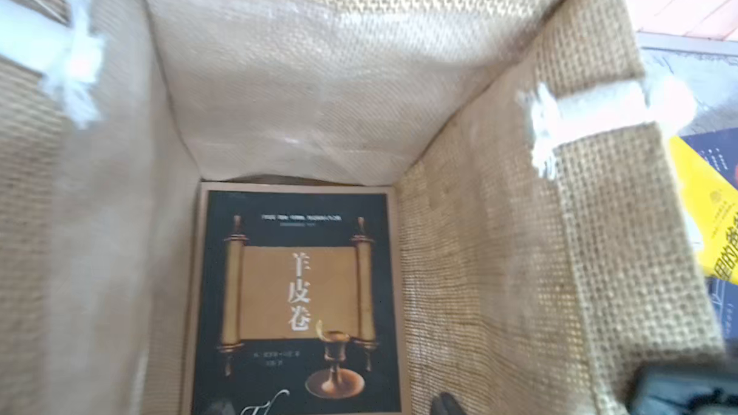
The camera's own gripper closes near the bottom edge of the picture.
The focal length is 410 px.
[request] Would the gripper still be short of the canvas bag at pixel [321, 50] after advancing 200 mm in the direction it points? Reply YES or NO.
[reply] NO
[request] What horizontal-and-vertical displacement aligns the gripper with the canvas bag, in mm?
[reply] 4 left; 61 up
